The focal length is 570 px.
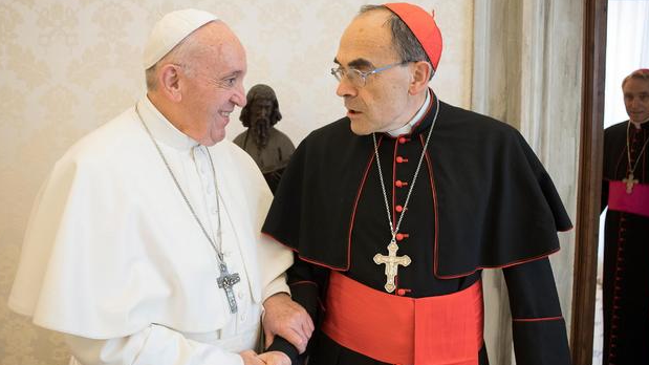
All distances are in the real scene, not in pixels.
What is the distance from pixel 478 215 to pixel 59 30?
2.51 metres

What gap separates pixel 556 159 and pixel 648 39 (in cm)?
77

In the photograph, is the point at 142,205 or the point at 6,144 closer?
the point at 142,205

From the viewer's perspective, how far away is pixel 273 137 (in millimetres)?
3026

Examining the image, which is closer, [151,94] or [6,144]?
[151,94]

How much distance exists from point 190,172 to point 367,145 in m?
0.70

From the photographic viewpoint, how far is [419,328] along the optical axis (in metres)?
2.01

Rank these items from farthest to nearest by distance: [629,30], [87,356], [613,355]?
[613,355] > [629,30] > [87,356]

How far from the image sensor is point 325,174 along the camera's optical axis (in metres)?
2.27

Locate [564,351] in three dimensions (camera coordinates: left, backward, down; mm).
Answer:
(-894, -2105, 630)

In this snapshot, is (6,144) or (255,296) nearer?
(255,296)

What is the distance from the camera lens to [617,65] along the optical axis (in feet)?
9.79

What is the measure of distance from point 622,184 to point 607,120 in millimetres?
452

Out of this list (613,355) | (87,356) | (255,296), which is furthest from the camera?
(613,355)

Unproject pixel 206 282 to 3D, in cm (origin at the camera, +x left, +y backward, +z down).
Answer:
(40, -192, 34)

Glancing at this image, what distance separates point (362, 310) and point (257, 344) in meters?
0.43

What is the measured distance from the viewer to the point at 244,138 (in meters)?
3.04

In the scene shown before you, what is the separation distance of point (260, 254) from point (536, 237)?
1056 millimetres

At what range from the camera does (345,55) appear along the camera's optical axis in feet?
6.64

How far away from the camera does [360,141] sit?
227cm

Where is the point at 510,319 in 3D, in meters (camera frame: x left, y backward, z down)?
(-1.14, -3.48, 0.84)

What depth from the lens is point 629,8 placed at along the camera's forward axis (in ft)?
9.60

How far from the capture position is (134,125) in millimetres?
2004
